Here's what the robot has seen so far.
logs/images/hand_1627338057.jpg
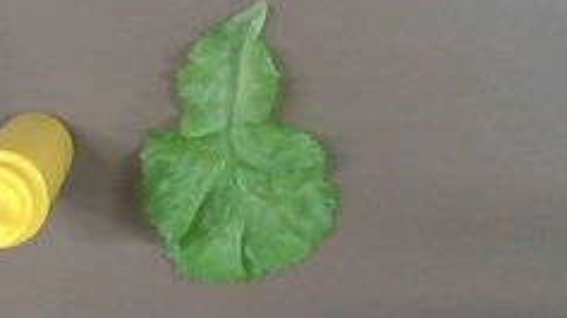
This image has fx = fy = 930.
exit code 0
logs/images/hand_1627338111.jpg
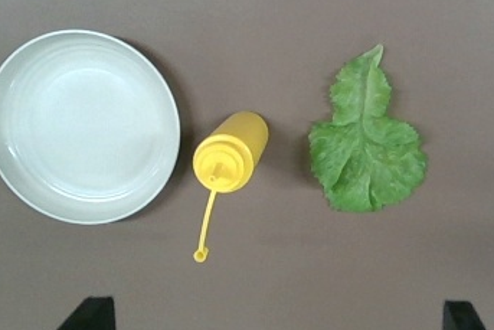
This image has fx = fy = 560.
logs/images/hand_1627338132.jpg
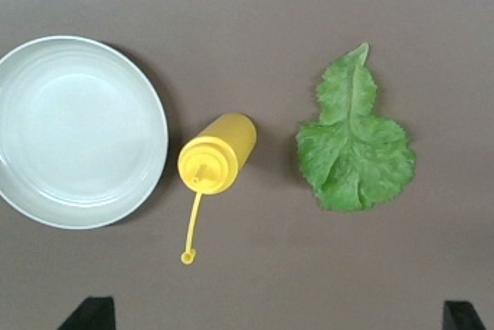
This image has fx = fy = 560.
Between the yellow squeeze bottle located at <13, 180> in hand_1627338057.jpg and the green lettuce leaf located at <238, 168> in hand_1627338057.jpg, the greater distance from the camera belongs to the green lettuce leaf.
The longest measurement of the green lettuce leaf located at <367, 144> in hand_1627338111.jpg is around 5.6 in.
